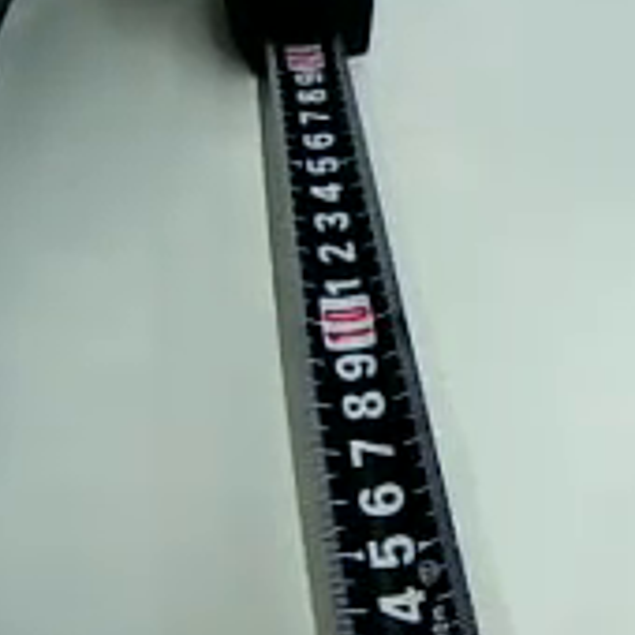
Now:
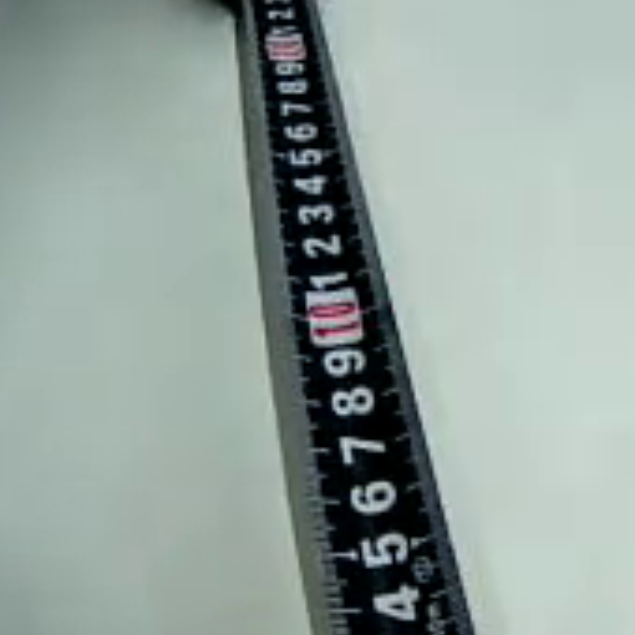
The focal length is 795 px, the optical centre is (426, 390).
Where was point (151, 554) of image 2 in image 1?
out of view
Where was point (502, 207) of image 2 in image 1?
[542, 290]
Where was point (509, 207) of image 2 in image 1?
[550, 290]
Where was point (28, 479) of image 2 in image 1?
[30, 571]
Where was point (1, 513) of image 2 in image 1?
[2, 605]
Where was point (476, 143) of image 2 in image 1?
[514, 216]
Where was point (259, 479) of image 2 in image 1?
[278, 589]
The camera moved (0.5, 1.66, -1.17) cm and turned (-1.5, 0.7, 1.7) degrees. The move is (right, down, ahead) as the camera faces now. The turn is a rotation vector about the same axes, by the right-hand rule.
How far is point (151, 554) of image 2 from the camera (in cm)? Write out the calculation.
Same point in image 1: out of view, so can't triangulate
Estimated depth ≈ 15.2 cm
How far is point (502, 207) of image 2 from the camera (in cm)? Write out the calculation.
Same point in image 1: (542, 290)
Lens distortion: small
Without the rotation = (542, 290) rotated by (1.5, -0.7, -1.7) degrees = (529, 266)
Shift in y = 266 - 207 = 59 px
Pixels from centre = 266 - 390 = -124 px
Depth = (focal length · move down - pixels from centre · move ahead) / shift = (795 · 1.66 - (-124) · (-1.17)) / 59 = (1319.7 - 145.08) / 59 = 1174.62 / 59 = 19.9 cm
